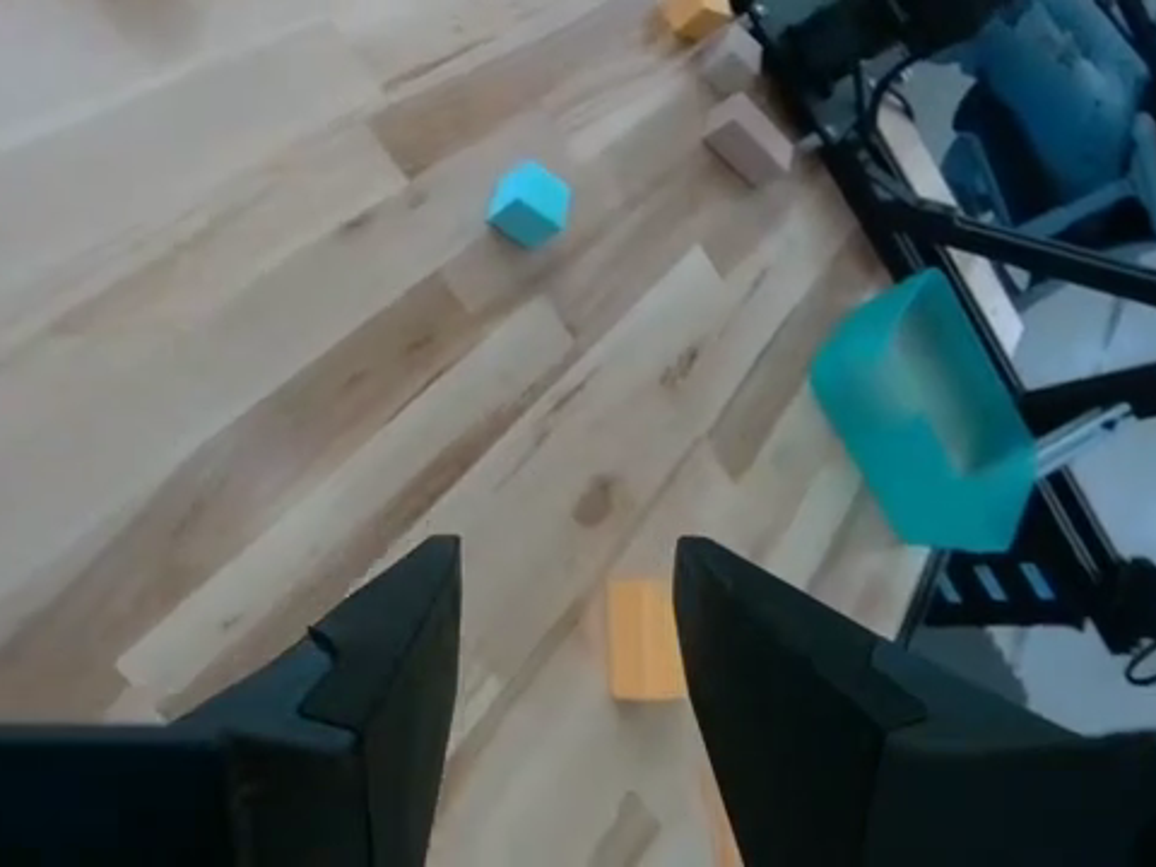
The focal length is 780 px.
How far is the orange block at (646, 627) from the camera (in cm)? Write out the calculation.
Physical size ≈ 6.5 cm
Edge pixels: (646, 579), (646, 702)
Size in pixels = 702 - 579 = 123 px
Distance from the camera = focal length × physical size / size in pixels = 780 × 6.5 / 123 = 41.2 cm
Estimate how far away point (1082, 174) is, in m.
1.753
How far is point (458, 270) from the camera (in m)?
0.414
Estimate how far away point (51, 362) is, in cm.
29.6
